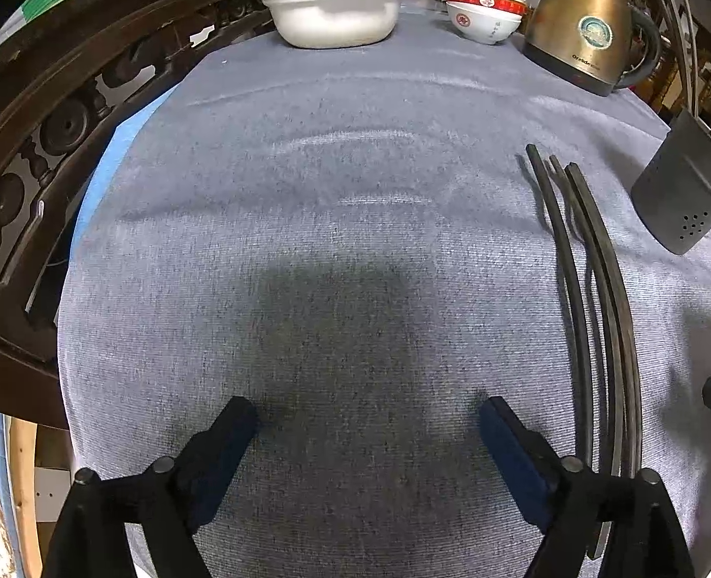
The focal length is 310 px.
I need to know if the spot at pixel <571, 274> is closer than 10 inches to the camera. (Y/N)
Y

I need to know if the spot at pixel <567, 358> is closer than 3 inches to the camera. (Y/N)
N

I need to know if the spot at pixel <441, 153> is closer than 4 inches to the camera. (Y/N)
N

